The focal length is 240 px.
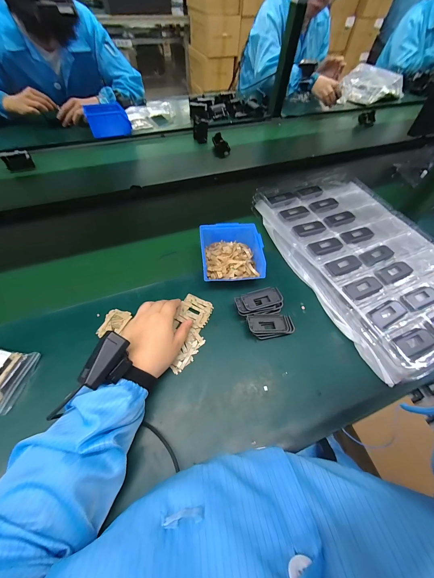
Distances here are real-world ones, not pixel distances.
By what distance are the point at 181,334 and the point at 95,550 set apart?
0.832ft

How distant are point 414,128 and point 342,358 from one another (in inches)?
36.01

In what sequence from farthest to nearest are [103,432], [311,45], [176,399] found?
[311,45]
[176,399]
[103,432]

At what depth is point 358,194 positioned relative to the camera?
2.094ft

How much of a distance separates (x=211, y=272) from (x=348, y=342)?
285 mm

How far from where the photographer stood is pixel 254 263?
50.7 centimetres

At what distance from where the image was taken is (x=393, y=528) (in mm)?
184

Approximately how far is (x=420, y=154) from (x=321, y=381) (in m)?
0.786

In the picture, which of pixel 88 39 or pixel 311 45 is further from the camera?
pixel 311 45

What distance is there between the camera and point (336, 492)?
216mm

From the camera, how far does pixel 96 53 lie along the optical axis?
87.1 centimetres

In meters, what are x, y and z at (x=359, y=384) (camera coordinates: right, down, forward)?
(0.241, 0.161, 0.402)

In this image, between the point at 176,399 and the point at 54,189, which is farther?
the point at 54,189

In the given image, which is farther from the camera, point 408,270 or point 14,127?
point 14,127

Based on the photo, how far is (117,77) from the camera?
92.3 cm

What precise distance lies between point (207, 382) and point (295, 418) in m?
0.147

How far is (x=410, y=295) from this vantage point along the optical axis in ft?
1.466

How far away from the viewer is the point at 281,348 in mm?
431

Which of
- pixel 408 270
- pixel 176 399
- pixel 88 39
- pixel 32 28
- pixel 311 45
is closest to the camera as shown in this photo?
pixel 176 399

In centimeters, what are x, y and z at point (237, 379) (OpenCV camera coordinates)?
(3.4, 15.1, 39.9)

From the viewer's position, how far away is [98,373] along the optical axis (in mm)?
292

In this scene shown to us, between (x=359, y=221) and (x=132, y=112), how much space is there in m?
0.887

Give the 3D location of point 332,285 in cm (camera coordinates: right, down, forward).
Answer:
(22.8, -0.8, 47.2)
